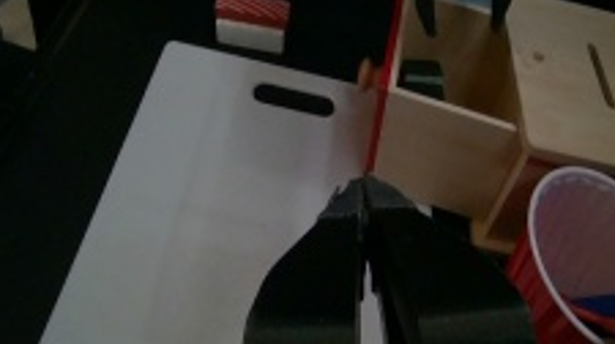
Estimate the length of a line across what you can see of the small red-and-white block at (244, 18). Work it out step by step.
Actual size ≈ 6.5 cm
Opposite edges: (216, 13), (286, 27)
Apparent size = √((286 − 216)² + (27 − 13)²) = 71 px
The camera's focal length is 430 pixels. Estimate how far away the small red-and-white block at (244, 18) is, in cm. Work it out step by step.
Distance from the camera = focal length × actual size / apparent size = 430 × 6.5 / 71 = 39.4 cm
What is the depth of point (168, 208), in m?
0.31
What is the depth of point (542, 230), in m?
0.28
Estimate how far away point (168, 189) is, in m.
0.32
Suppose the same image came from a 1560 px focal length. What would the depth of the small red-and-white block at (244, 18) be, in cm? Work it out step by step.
Distance from the camera = focal length × actual size / apparent size = 1560 × 6.5 / 71 = 142.8 cm
